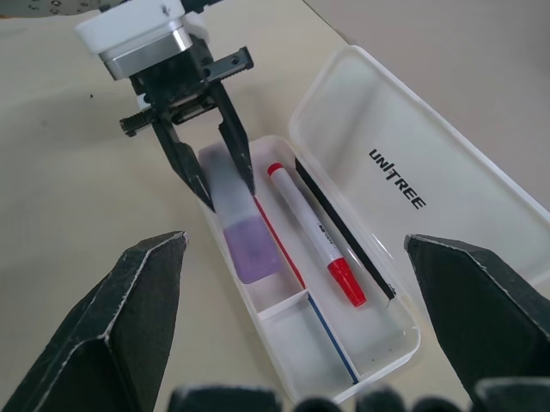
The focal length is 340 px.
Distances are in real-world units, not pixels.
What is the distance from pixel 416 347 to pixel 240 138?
0.549 ft

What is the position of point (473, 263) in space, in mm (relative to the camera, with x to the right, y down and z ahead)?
(43, 12, 72)

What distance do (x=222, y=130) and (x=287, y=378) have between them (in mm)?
159

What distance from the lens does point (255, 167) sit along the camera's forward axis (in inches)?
10.94

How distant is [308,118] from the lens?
10.73 inches

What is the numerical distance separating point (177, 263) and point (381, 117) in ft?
0.590

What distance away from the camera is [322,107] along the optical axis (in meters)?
0.260

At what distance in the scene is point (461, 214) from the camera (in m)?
0.187

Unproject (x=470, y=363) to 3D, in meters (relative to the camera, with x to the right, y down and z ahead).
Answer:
(0.044, 0.035, 0.075)

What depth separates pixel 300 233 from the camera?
24.5 centimetres

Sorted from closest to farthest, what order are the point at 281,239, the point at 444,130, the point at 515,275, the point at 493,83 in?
the point at 515,275
the point at 444,130
the point at 281,239
the point at 493,83

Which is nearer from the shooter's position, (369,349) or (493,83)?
(369,349)

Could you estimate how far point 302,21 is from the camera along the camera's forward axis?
16.29 inches

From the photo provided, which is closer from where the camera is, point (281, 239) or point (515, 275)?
point (515, 275)

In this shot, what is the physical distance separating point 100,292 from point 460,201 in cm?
18.5

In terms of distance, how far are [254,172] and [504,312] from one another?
22.5 cm

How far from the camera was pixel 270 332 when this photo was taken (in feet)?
0.686

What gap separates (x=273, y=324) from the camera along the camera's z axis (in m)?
0.211

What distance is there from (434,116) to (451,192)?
0.150 feet

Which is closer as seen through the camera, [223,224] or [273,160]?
[223,224]

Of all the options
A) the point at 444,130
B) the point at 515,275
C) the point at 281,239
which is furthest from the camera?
the point at 281,239

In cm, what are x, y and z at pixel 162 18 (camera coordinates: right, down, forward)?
(-4.6, -8.1, 14.4)

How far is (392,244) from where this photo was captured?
0.221 m
